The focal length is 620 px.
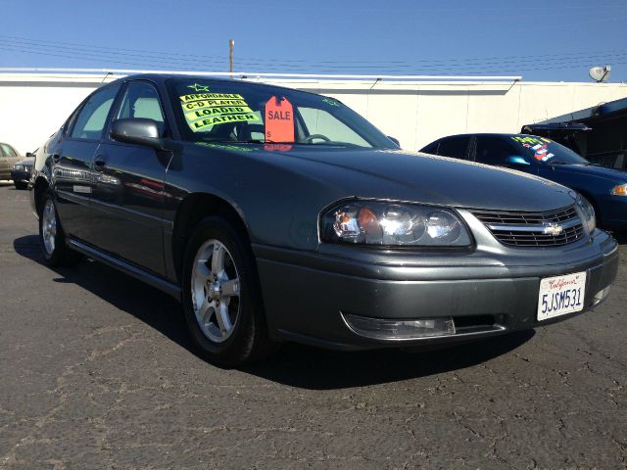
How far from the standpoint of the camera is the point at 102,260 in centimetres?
424

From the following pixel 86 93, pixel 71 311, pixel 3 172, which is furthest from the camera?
pixel 86 93

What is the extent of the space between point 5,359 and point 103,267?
2.39 metres

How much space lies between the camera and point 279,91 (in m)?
4.22

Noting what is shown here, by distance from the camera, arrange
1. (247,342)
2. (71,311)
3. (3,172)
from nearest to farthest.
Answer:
(247,342) → (71,311) → (3,172)

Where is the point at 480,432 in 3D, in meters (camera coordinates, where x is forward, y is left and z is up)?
(2.43, -0.65, -0.77)

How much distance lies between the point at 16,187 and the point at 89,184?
15.0 metres

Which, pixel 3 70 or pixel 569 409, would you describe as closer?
pixel 569 409

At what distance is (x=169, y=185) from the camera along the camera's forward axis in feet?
10.9

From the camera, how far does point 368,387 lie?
286 centimetres

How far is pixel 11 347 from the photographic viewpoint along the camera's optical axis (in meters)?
3.37

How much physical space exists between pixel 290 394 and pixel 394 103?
18.9 metres

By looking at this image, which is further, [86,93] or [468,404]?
[86,93]

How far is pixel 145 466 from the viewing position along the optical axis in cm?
214

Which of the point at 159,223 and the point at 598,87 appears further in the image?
the point at 598,87

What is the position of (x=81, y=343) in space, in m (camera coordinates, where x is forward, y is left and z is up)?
(3.45, 1.28, -0.60)

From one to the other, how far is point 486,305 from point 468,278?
14 cm

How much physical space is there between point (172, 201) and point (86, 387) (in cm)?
103

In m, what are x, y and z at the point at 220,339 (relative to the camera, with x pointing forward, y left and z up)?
(3.07, 0.46, -0.51)

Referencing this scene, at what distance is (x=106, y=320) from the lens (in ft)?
12.8

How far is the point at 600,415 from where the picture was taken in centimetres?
260

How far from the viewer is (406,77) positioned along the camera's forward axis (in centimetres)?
2019

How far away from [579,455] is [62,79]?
2192 cm
